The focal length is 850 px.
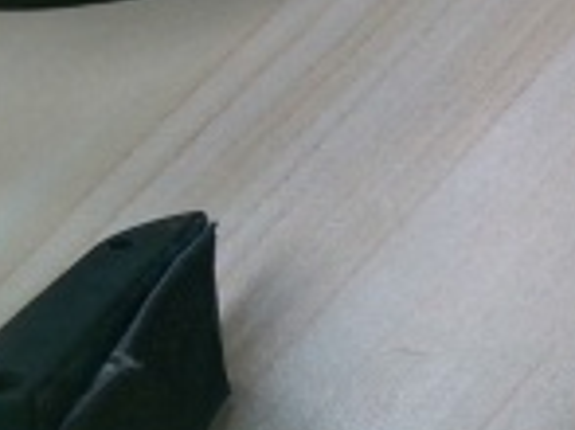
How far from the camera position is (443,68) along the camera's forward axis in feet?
0.411

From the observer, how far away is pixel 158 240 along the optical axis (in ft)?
0.284

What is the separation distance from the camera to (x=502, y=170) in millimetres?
116

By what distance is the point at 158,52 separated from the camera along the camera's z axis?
0.136 metres

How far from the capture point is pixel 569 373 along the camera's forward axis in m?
0.101

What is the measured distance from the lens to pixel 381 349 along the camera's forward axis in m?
0.107

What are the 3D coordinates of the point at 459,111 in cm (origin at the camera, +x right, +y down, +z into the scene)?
(2.5, -1.5, 12.1)

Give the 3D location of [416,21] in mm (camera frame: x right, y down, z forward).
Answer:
(20, -30, 131)

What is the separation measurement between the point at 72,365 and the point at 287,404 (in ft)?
0.140

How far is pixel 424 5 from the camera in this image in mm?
132

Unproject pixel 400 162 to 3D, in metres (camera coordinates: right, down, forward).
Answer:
(0.016, -0.007, 0.119)

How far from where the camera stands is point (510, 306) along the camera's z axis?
10.6 centimetres

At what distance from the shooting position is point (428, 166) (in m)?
0.118

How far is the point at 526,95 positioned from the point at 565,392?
4.5 centimetres

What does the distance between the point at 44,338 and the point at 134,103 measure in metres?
0.067

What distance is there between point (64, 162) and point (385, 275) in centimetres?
5.0

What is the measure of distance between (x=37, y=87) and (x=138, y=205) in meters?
0.027

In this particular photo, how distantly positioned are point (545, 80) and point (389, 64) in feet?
0.078
